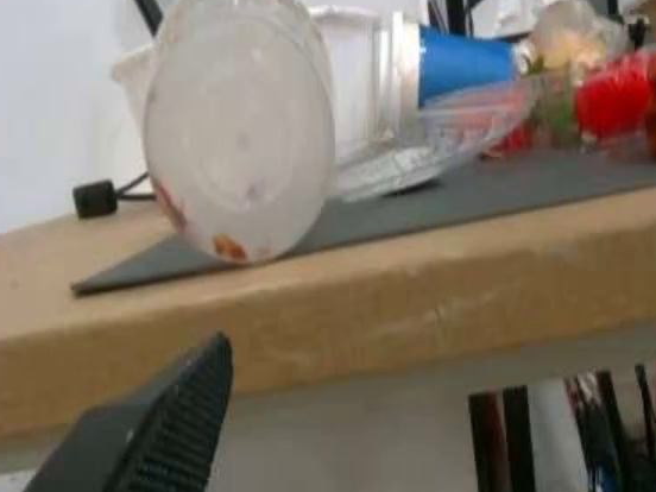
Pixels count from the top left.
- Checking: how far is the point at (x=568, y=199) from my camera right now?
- 181 millimetres.
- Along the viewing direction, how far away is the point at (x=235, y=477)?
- 922 millimetres.
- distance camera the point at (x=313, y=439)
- 891 millimetres.
